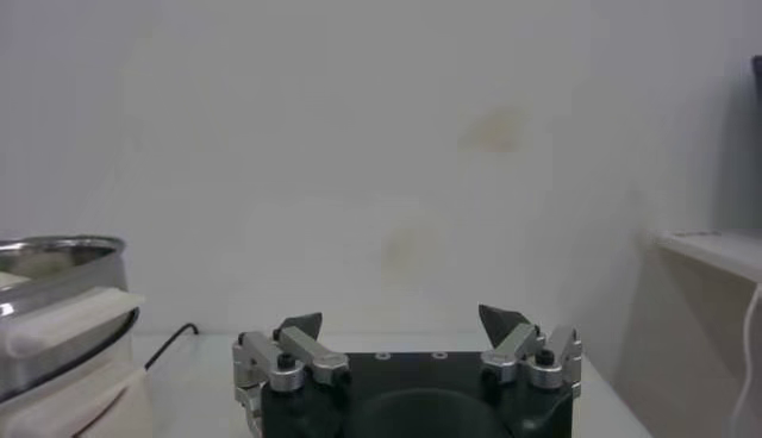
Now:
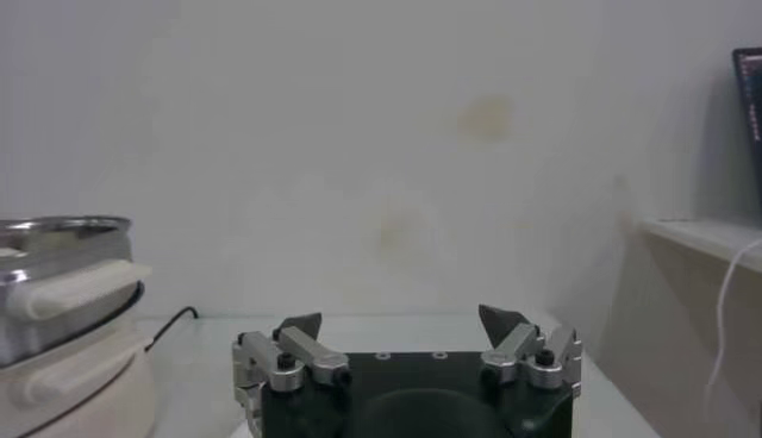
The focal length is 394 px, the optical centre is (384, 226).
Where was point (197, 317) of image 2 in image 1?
[197, 333]
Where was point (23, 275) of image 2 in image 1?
[9, 308]
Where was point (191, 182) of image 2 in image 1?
[191, 196]
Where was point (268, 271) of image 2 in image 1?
[270, 287]
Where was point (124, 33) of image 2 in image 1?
[123, 46]
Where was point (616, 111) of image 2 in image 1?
[629, 122]
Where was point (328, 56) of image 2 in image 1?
[330, 67]
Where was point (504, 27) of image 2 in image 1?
[512, 37]
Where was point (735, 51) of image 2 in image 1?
[755, 59]
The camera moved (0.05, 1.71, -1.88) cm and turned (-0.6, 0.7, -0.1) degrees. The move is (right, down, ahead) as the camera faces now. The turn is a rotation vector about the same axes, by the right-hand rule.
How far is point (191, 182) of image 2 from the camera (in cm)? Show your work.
Same point in image 1: (191, 196)
Lens distortion: small
With the camera's turn undone = (191, 196) rotated by (0.6, -0.7, 0.1) degrees = (185, 191)
Shift in y = 191 - 182 = 9 px, too small to triangulate
Estimated depth: about 64.5 cm
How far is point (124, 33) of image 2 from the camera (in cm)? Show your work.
Same point in image 1: (123, 46)
Lens distortion: small
With the camera's turn undone = (123, 46) rotated by (0.6, -0.7, 0.1) degrees = (115, 39)
Shift in x = 115 - 124 = -9 px, too small to triangulate
Estimated depth: about 59.7 cm
